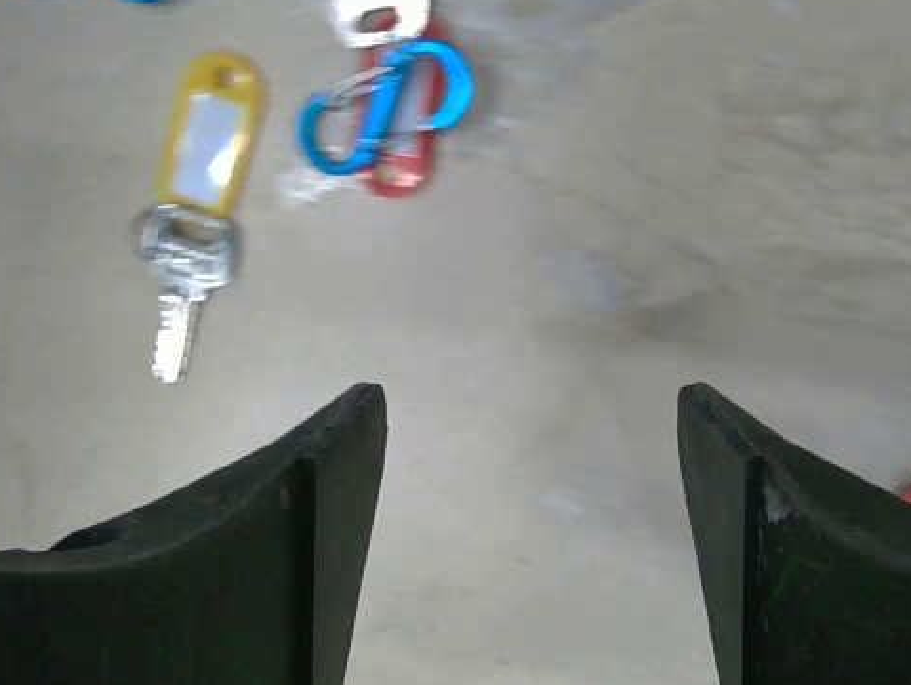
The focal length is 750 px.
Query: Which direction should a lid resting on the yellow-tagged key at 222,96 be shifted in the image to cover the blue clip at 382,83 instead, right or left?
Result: right
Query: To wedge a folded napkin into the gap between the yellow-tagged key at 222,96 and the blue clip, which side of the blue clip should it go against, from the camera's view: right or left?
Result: left
